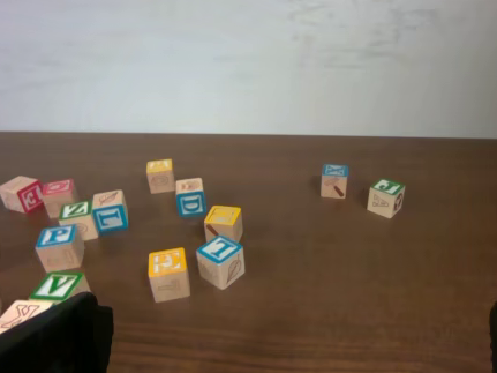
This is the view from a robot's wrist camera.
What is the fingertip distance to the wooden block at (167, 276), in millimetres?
235 mm, roughly.
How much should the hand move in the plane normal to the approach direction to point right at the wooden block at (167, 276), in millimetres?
You'd move 96 mm left and 128 mm down.
